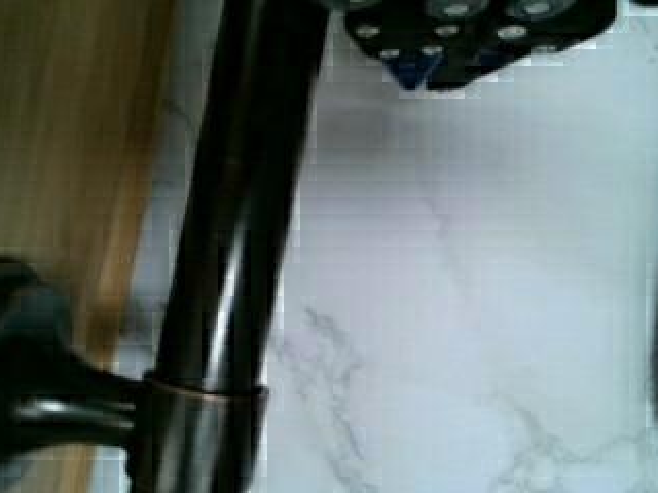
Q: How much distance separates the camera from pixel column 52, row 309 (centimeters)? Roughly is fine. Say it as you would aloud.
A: twelve centimetres
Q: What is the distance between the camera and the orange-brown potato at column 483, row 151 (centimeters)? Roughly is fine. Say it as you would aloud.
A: not in view
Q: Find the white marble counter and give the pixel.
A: column 492, row 286
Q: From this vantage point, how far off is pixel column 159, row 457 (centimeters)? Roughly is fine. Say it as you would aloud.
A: ten centimetres
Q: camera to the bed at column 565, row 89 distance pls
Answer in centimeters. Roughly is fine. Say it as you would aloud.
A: not in view
